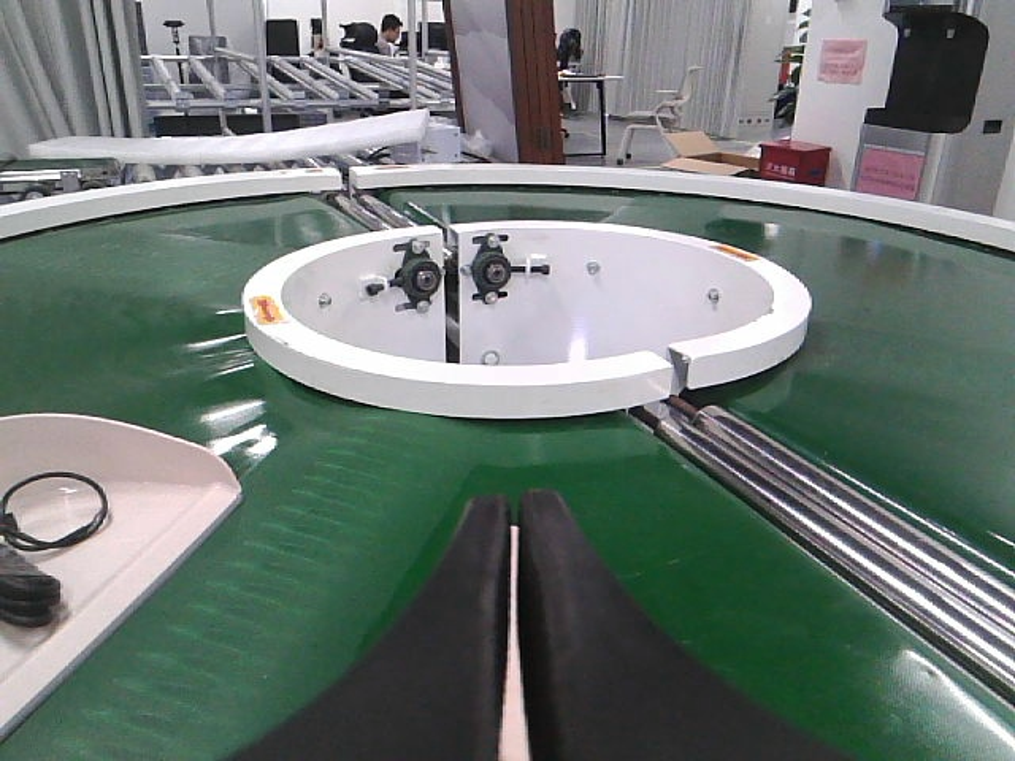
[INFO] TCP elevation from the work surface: 23.4 cm
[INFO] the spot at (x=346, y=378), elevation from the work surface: 2.7 cm
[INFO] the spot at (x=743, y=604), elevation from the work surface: 0.0 cm
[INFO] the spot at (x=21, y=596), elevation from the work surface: 2.4 cm
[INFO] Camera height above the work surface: 30.8 cm
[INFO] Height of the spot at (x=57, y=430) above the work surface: 4.7 cm
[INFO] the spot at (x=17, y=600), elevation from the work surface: 2.2 cm
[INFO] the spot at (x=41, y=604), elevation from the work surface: 1.8 cm
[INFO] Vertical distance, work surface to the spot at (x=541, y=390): 3.2 cm
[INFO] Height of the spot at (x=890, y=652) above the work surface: 0.0 cm
